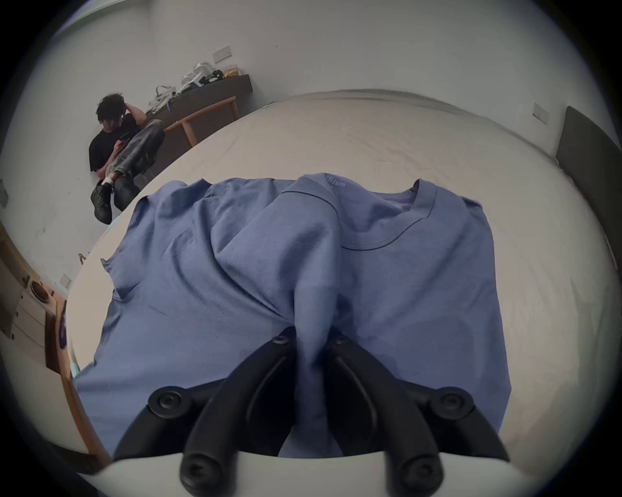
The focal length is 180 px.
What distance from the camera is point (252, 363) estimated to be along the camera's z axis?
67 millimetres

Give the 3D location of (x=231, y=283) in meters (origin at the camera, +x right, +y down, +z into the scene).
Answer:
(-0.060, 0.026, 0.128)

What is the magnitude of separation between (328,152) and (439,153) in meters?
0.221

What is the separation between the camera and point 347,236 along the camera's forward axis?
0.477ft

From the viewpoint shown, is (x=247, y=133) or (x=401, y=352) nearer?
(x=401, y=352)

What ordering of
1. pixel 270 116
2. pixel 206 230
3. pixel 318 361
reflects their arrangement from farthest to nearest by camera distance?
pixel 270 116 > pixel 206 230 > pixel 318 361

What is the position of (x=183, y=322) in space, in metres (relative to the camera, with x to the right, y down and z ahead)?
(-0.107, 0.061, 0.121)

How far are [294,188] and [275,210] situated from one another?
2.4 cm

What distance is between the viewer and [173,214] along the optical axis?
19.5cm

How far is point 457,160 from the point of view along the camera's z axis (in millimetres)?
252

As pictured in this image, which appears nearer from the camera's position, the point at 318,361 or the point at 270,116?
the point at 318,361

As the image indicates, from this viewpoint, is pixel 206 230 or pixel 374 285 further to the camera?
pixel 206 230

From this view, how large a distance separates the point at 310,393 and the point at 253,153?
35.2 cm

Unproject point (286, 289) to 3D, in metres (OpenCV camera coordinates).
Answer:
(-0.015, 0.024, 0.107)

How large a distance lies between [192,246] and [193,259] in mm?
17

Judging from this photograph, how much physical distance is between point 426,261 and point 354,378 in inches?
4.00

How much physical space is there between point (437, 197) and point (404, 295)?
11.0 centimetres

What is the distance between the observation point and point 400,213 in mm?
151

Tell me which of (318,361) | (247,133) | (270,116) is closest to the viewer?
(318,361)

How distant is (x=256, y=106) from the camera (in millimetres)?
1044

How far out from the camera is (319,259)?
4.21 inches

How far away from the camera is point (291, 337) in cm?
9.0

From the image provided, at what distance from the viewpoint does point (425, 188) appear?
15.5 cm
